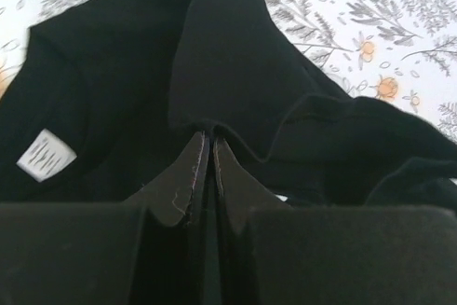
Side to side, the width of the white neck label near column 48, row 156 is about 2.7 centimeters.
From the lens, the white neck label near column 48, row 156 is about 25.2 centimeters away.
